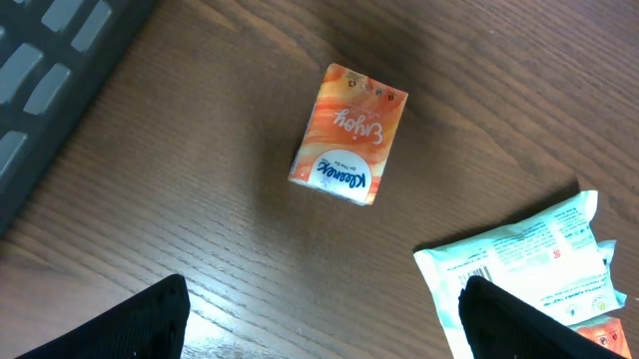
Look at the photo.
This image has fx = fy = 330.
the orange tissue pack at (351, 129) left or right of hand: right
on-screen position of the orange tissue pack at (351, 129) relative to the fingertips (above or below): above
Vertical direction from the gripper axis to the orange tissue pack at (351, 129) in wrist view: up
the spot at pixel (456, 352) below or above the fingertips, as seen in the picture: below
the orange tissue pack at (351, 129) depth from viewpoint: 19 centimetres
